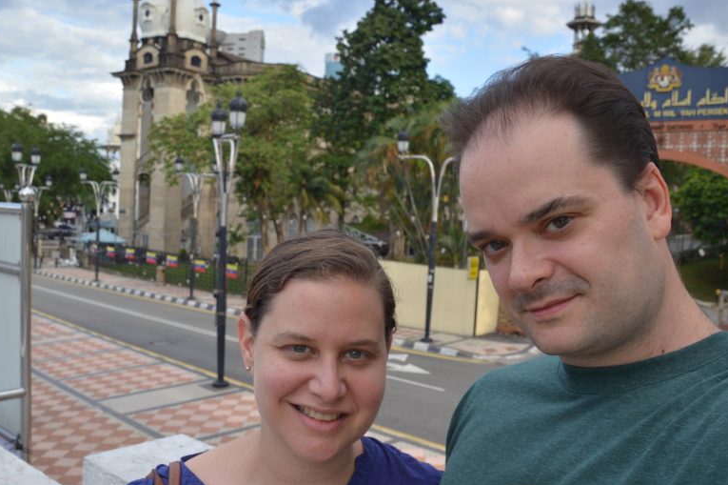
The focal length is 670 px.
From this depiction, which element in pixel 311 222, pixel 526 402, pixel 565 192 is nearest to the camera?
pixel 565 192

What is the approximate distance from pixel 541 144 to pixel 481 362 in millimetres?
13762

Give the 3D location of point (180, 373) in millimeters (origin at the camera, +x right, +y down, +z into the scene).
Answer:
(-3370, 2409, 12189)

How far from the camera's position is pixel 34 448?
324 inches

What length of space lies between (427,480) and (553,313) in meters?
0.61

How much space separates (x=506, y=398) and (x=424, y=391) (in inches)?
406

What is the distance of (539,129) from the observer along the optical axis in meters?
1.25

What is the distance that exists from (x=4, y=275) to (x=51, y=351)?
10.8 m

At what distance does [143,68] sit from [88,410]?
117ft

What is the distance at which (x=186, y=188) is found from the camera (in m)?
40.2

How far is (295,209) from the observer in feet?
91.2

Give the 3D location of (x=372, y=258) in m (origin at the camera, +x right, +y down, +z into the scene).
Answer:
(0.02, 0.04, 1.60)

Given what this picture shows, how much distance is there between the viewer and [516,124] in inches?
50.4

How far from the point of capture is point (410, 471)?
65.0 inches

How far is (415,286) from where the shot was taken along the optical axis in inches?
741

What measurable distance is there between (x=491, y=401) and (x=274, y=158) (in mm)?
24752

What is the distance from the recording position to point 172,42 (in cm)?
4091

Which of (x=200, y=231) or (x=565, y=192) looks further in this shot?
(x=200, y=231)

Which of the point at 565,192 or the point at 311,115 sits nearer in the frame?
the point at 565,192

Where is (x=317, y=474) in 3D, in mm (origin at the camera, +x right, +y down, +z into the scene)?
(-105, 522, 1509)

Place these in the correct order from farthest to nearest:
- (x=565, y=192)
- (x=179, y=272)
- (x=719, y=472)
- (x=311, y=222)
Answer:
(x=311, y=222) → (x=179, y=272) → (x=565, y=192) → (x=719, y=472)

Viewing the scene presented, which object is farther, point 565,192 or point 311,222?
point 311,222

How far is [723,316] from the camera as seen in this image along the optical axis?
15953mm
